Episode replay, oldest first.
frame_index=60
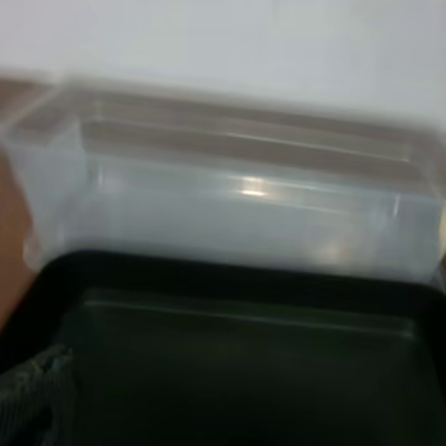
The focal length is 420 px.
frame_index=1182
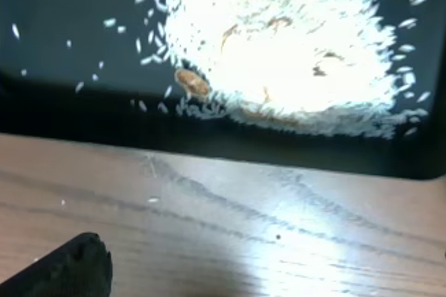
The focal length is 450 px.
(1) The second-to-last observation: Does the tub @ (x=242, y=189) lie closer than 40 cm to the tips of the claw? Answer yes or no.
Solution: yes
